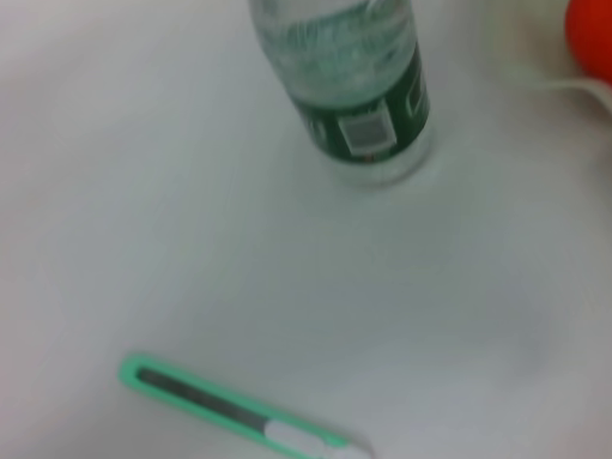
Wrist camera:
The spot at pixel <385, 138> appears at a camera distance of 12.2 inches.
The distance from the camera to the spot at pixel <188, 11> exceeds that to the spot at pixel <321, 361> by 4.1 inches.
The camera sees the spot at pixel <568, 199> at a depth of 12.9 inches.
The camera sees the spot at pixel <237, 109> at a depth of 15.5 inches.
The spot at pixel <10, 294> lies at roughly 15.1 inches from the camera.
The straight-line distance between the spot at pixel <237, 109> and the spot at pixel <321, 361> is 5.8 inches.
